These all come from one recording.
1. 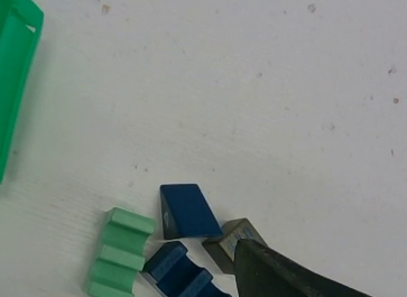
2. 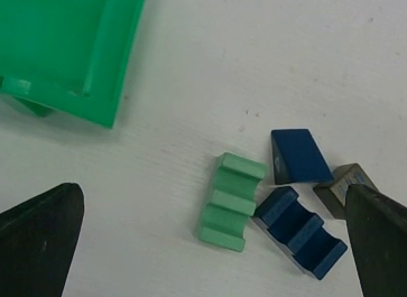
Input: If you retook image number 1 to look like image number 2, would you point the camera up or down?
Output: Down
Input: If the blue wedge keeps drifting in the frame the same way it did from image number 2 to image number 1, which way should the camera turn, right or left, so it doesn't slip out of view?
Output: Left
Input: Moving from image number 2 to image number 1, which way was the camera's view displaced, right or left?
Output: Right
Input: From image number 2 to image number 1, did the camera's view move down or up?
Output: Up
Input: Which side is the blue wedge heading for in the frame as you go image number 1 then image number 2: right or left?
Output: Right
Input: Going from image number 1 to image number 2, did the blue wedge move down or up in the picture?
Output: Up
